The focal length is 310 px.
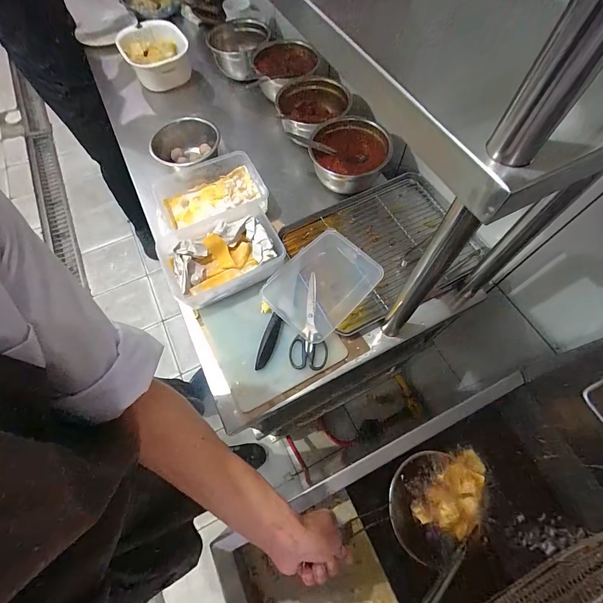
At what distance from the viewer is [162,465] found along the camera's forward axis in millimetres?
358

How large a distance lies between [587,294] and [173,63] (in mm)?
1203

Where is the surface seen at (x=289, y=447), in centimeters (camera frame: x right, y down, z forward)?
(-5.0, 59.5, 127.9)

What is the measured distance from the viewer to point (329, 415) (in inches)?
52.88

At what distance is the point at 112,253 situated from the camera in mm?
1728

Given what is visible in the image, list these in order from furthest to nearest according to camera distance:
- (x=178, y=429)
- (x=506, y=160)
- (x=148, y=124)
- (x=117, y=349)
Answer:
1. (x=148, y=124)
2. (x=178, y=429)
3. (x=117, y=349)
4. (x=506, y=160)

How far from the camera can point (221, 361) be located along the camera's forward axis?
2.016ft

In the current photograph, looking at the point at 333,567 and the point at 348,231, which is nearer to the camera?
the point at 333,567

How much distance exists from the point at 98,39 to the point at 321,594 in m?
1.800

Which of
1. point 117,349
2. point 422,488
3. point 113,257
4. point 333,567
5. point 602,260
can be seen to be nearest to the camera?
point 117,349

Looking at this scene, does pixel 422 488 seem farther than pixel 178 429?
Yes

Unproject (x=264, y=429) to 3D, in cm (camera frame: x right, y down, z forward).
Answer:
(-10.1, 35.4, 87.0)

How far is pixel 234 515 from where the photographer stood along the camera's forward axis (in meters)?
0.367

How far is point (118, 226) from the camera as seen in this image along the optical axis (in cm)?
178.9

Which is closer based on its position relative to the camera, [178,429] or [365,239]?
[178,429]

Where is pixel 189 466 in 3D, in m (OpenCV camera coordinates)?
(-0.129, 0.190, 0.362)

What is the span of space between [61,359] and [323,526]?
0.359 metres

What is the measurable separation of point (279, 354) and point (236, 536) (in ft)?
0.963

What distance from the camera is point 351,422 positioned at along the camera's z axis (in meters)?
1.326

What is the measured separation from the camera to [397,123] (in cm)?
115.4

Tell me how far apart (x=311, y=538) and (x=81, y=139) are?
1489 mm

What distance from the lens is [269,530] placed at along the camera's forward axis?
36.7 centimetres

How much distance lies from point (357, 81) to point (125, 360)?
3.247ft
